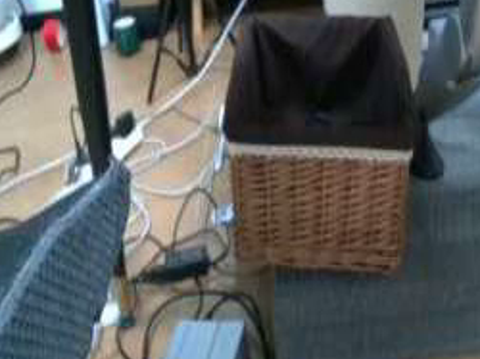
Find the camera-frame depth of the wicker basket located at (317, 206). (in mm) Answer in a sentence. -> The distance between the lens and the wicker basket located at (317, 206) is 1047 mm.
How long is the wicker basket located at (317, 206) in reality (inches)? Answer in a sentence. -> Lengthwise, the wicker basket located at (317, 206) comes in at around 11.5 in.
